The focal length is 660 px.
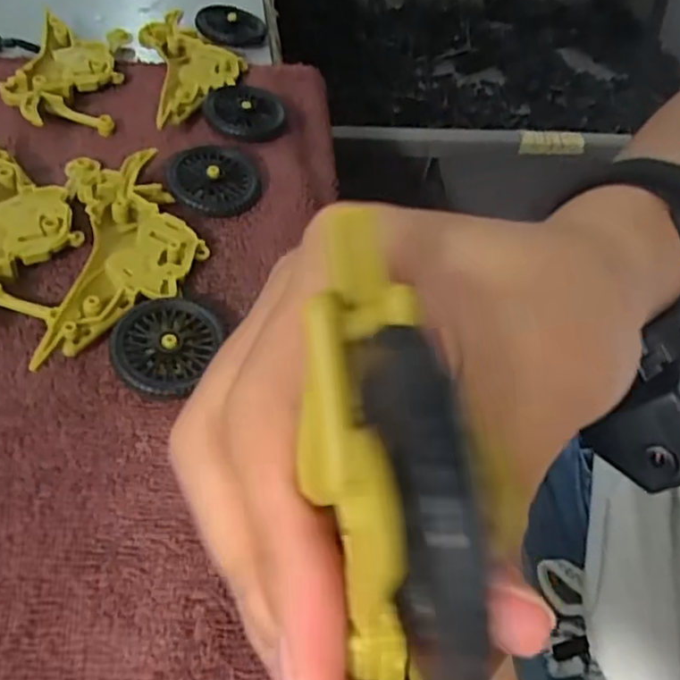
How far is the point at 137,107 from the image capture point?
310 mm

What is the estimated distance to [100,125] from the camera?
0.946ft

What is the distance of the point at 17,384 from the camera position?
0.690ft

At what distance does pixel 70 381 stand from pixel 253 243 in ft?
0.285

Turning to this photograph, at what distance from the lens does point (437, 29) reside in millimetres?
643

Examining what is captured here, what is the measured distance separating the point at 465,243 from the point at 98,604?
132mm

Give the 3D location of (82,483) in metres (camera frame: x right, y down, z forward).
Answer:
(-0.076, 0.042, 0.193)

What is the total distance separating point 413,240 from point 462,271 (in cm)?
1.1

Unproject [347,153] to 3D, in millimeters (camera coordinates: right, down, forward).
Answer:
(4, -125, 429)

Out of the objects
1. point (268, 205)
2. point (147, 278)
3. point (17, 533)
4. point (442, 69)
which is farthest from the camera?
point (442, 69)

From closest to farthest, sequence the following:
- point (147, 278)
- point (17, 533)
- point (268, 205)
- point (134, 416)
point (17, 533), point (134, 416), point (147, 278), point (268, 205)

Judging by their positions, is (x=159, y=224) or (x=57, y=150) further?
(x=57, y=150)

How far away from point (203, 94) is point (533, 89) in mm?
427

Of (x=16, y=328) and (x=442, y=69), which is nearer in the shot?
(x=16, y=328)

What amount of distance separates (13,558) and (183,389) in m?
0.066

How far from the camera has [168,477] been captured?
197mm

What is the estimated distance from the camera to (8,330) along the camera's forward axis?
222 mm

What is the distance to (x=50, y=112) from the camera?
0.958ft

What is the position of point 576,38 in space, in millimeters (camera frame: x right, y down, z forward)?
(246, -314, 677)

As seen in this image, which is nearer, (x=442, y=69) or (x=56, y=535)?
(x=56, y=535)

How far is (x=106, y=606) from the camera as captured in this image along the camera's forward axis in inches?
6.83

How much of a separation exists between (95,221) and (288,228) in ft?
0.246

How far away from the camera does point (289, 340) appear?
111 mm
